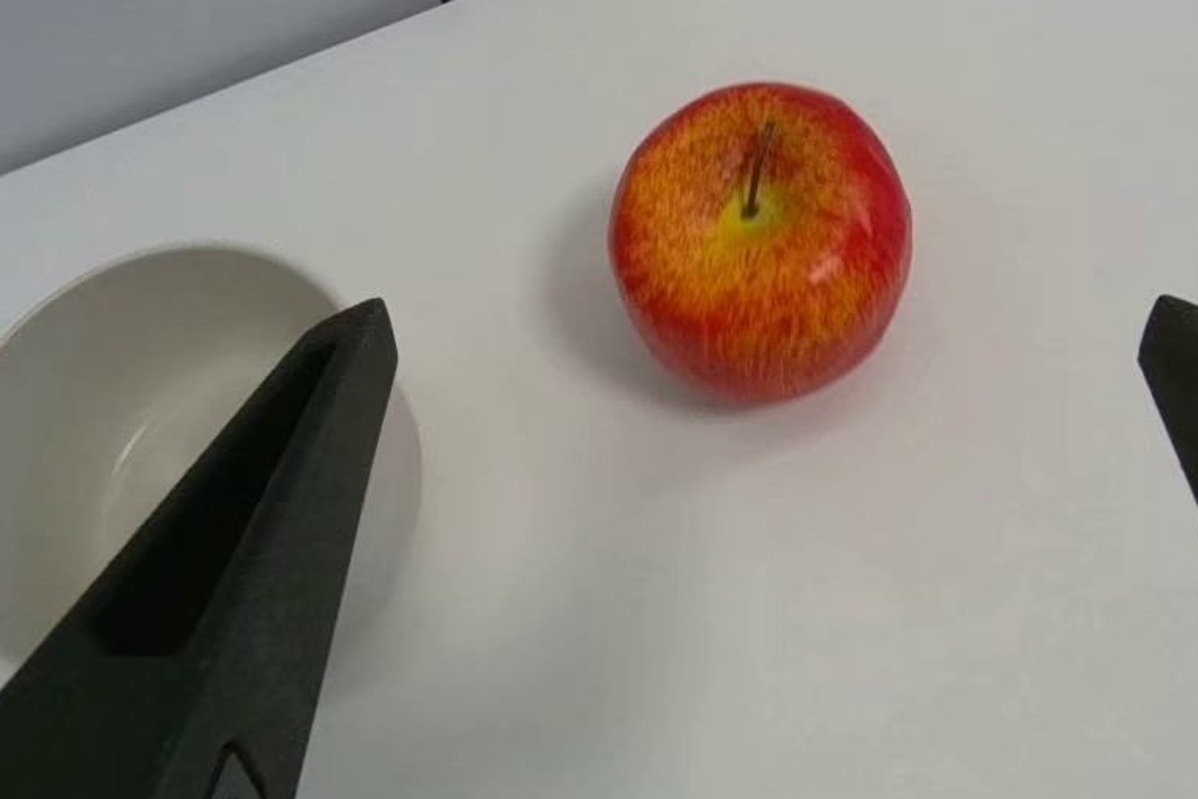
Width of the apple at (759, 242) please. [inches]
~2.9 in
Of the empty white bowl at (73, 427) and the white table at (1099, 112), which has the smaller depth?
the empty white bowl
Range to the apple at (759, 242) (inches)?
~9.5 in
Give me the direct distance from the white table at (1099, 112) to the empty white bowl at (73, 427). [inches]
~12.6 in
